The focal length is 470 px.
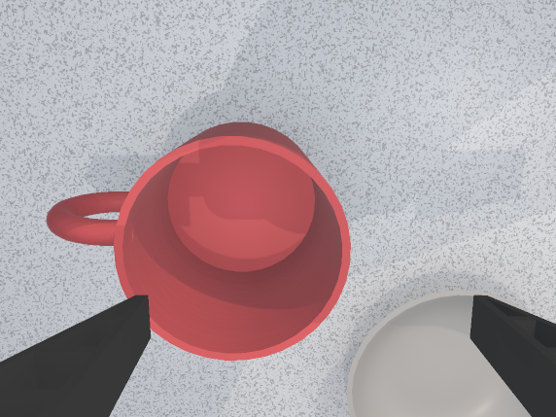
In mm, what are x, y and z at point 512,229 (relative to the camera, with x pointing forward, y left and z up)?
(258, -129, -12)

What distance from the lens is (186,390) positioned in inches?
10.76

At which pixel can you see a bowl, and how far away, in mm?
[432, 381], 274 mm

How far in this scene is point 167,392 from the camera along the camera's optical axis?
273 millimetres

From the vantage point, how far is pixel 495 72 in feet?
0.781

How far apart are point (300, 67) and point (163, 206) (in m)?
0.097

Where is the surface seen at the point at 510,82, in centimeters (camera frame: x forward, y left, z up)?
(24.0, -11.8, 6.4)

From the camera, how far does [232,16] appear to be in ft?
0.744

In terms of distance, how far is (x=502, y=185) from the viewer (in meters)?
0.252

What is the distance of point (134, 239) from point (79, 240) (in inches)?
0.77

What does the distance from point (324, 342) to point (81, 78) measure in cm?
19.2

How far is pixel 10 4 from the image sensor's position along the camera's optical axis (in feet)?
0.727

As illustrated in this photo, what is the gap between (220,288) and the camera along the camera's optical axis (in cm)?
22.8

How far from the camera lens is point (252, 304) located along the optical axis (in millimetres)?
212

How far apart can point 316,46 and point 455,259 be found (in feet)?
0.451

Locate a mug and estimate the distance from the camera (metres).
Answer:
[224, 242], 0.249 metres
